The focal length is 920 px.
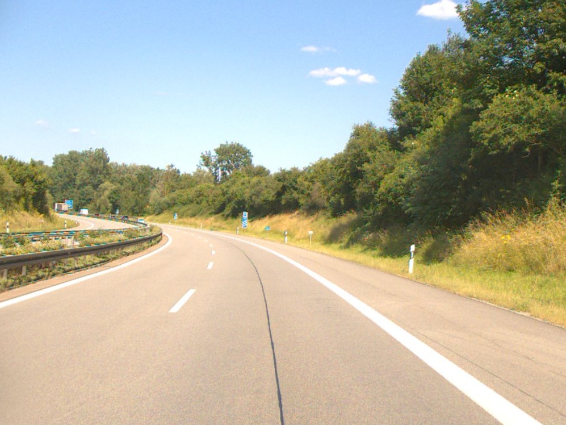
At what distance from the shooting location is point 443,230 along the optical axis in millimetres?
42912

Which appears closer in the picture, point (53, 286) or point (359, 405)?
point (359, 405)

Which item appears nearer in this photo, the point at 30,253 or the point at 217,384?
the point at 217,384

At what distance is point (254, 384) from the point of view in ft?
29.6

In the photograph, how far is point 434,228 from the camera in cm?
4900

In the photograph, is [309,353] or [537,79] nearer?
[309,353]

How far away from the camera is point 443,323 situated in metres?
14.8

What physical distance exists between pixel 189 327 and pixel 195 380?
15.9 ft

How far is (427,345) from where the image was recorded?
1197 centimetres

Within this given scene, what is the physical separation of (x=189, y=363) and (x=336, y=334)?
3.40m

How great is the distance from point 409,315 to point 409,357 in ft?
17.0

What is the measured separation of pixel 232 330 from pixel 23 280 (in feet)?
38.6

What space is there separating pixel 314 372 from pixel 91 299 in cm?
1039

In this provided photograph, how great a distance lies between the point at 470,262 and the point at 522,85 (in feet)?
24.3

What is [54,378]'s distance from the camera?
9.47 meters

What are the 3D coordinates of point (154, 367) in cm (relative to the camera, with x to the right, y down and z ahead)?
(-142, 163, 1010)

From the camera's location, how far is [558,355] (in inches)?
434

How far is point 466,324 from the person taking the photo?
1471cm

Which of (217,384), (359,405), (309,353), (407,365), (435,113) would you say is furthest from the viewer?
(435,113)

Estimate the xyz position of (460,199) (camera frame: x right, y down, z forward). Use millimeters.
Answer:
(8642, -626, 44696)

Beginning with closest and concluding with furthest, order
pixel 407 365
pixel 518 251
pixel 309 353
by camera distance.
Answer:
pixel 407 365
pixel 309 353
pixel 518 251

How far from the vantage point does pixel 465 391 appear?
28.2 feet

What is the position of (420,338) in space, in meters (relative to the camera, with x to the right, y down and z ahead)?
(1.93, 1.67, 12.78)
